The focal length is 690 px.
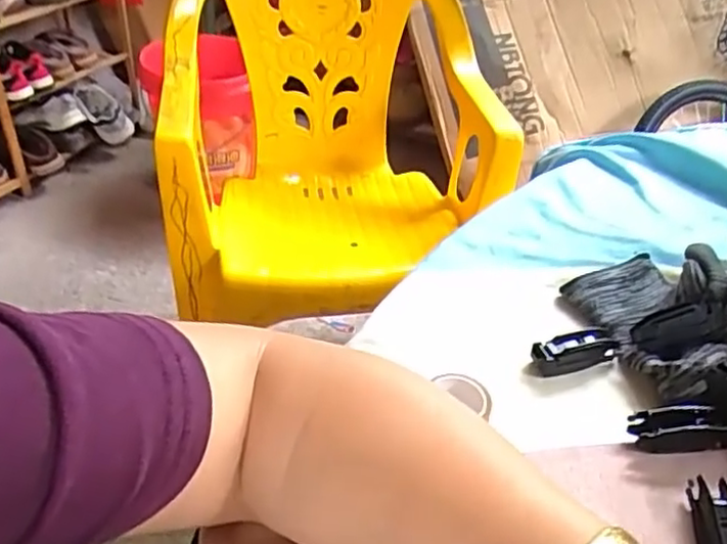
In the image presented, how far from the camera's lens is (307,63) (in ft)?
4.629

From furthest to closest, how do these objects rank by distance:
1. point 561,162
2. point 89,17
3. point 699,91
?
1. point 89,17
2. point 699,91
3. point 561,162

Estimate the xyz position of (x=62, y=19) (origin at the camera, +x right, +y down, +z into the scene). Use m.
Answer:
(-0.969, -0.816, 2.318)

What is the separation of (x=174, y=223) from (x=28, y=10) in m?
1.268

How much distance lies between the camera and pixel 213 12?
87.23 inches

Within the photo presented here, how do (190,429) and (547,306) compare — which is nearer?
(190,429)

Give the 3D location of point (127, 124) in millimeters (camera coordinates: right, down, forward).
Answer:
(-755, -475, 2285)

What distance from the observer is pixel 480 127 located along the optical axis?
1226mm

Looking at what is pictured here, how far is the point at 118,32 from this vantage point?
2.379 metres

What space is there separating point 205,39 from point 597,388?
1.861 metres

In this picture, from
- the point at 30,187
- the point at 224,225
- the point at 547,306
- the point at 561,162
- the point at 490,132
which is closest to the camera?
the point at 547,306

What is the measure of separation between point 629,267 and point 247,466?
0.275 m

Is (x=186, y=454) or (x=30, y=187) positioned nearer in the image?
(x=186, y=454)

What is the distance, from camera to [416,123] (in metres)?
2.443

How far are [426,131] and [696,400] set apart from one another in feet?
7.031

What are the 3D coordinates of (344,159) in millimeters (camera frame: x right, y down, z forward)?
(-39, -233, 1437)

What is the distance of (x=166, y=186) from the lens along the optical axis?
3.529 ft

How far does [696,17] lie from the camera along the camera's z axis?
1992mm

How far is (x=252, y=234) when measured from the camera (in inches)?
52.97

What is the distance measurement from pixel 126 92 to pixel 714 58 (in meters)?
1.873

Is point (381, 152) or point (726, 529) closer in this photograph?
point (726, 529)

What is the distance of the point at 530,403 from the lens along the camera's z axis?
0.362 m

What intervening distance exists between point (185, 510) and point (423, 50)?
2.035 m
